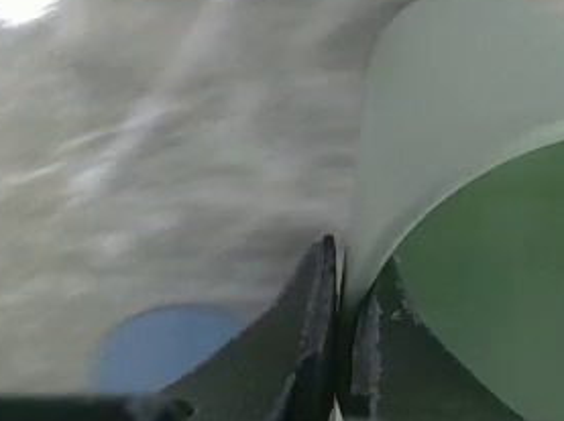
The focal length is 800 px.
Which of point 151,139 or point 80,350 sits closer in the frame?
point 151,139

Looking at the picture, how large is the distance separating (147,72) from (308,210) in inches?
2.98

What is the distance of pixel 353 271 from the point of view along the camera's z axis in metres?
0.123

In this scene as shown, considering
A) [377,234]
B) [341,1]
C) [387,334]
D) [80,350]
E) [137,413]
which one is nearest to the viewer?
[137,413]

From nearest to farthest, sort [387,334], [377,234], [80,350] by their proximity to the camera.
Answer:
[387,334], [377,234], [80,350]

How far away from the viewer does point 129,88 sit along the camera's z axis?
259mm

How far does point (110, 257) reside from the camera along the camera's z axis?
11.32 inches

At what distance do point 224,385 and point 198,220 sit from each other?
20.2 cm

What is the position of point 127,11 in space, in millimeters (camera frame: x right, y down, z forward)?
(-46, -61, 246)

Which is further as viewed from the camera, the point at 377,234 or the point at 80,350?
the point at 80,350

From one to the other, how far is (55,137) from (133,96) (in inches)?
1.09

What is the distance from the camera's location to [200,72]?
0.850 feet

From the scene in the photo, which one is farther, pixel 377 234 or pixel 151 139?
pixel 151 139

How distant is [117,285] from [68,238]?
2.5cm

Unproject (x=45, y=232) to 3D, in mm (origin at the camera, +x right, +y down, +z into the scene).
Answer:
(-78, 7, 279)

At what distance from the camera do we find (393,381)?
0.277ft

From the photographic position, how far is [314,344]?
0.097 metres

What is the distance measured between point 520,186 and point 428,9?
0.213 ft

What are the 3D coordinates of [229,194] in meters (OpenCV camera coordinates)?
(-0.018, -0.006, 0.282)

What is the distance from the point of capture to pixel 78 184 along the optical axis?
0.272 meters

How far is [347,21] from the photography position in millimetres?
258

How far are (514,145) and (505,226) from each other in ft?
0.330

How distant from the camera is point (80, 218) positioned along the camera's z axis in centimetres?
27.8
